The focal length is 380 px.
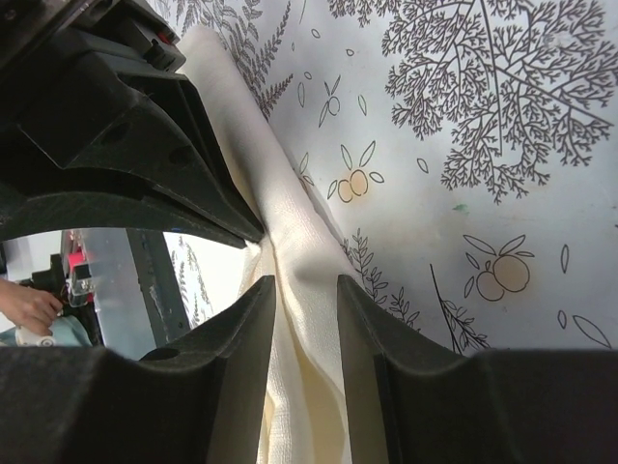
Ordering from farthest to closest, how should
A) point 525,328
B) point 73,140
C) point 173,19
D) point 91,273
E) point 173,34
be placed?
point 91,273
point 173,19
point 173,34
point 525,328
point 73,140

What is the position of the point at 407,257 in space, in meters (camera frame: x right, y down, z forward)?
(0.033, 0.007, 0.129)

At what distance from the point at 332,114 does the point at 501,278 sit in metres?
0.084

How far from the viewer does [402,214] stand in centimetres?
12.8

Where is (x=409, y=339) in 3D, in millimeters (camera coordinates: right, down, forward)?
(22, 23, 84)

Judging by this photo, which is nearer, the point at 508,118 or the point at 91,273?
the point at 508,118

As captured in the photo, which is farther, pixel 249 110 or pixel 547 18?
pixel 249 110

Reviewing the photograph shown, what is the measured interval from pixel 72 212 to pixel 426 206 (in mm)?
105

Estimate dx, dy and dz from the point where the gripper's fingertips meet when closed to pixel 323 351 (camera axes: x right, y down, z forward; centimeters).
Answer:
(0.7, 2.9, 1.0)

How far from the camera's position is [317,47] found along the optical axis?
14.6 centimetres

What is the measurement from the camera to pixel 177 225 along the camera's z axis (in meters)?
0.147

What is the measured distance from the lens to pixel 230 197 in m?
0.161

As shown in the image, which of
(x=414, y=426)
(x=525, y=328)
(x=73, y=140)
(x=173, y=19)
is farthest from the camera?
(x=173, y=19)

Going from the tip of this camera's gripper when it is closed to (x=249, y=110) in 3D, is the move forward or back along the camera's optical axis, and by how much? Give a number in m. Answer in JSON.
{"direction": "forward", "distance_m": 0.028}

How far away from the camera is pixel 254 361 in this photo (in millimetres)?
95

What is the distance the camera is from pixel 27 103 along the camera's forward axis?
75 millimetres

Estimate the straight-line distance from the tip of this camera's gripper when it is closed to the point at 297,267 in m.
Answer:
0.012

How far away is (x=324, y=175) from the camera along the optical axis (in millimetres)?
155

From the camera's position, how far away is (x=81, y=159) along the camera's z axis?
8.4cm

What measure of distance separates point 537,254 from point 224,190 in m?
0.114

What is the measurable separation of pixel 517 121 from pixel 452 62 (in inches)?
1.01

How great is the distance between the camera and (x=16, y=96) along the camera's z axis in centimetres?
7.3

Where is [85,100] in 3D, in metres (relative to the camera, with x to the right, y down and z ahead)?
(-0.046, -0.028, 0.077)

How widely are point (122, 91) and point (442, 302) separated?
0.106 meters

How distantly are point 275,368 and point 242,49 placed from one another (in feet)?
0.504

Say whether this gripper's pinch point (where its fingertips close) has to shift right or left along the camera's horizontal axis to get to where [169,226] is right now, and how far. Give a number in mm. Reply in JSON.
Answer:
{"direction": "left", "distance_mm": 52}

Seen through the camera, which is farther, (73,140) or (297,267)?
(297,267)
